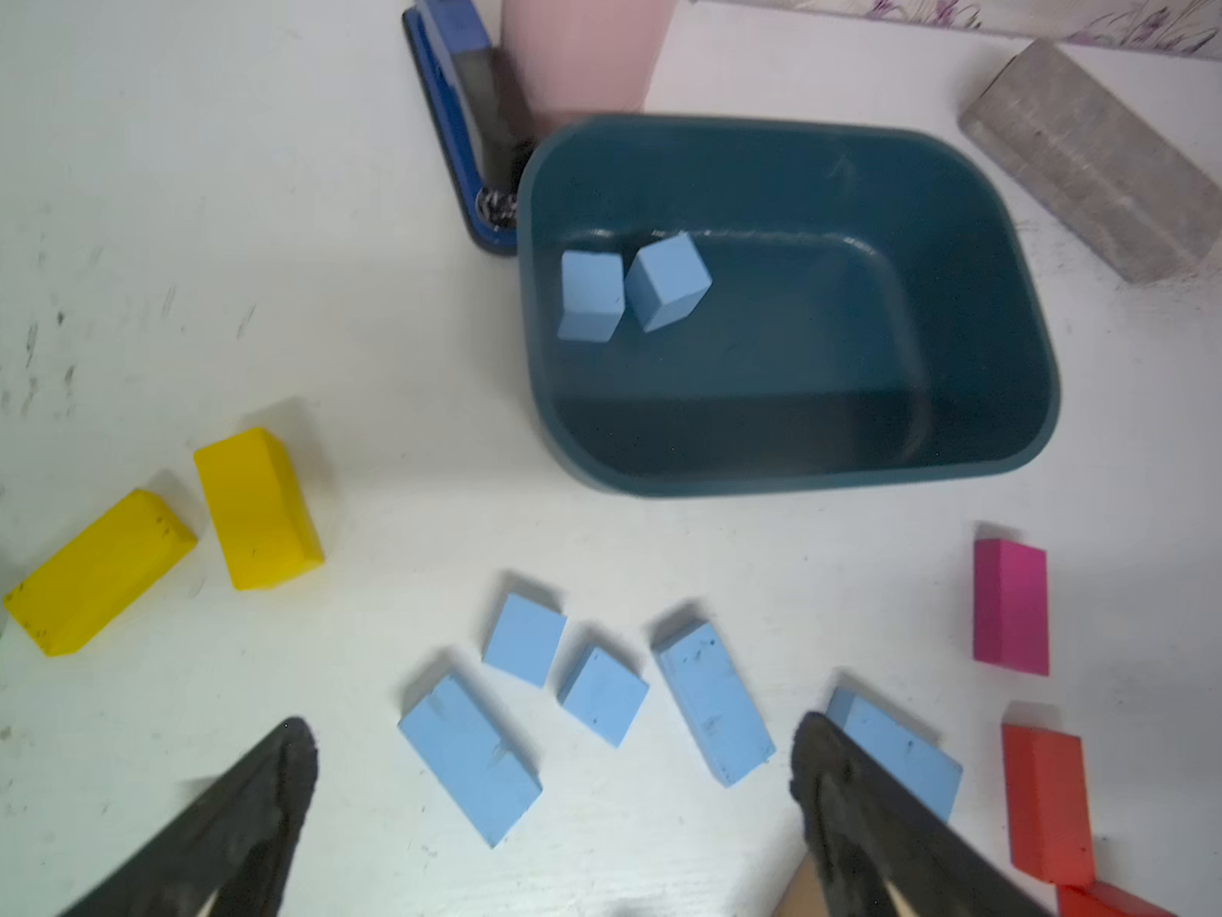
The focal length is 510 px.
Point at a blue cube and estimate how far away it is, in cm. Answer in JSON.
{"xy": [602, 692], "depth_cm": 22.5}
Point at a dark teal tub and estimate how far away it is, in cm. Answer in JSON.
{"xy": [858, 361], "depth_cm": 29.5}
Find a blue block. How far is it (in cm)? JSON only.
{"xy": [476, 762], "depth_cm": 21.2}
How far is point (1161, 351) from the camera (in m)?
0.333
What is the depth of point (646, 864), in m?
0.225
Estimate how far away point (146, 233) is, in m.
0.256
